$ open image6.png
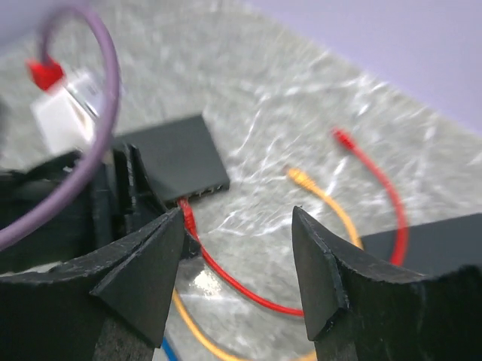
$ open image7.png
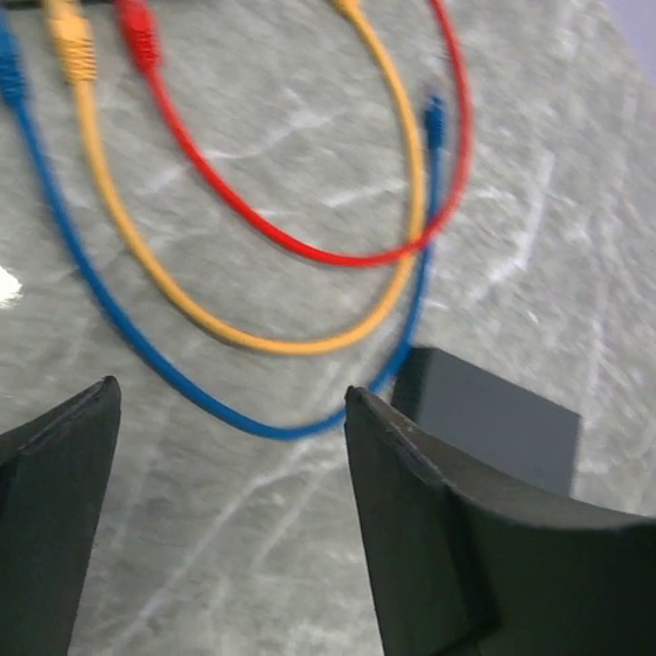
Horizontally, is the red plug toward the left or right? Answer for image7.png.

Left

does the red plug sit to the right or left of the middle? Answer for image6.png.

Left

